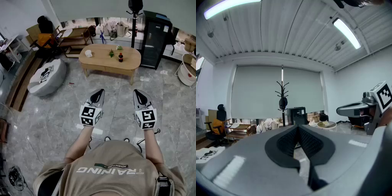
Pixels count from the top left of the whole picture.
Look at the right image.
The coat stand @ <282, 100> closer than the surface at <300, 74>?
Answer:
Yes
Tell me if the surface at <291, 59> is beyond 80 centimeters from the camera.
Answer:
Yes
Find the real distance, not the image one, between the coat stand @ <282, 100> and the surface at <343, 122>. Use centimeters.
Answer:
308.1 centimeters
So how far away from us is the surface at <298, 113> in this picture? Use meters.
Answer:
1.357 meters
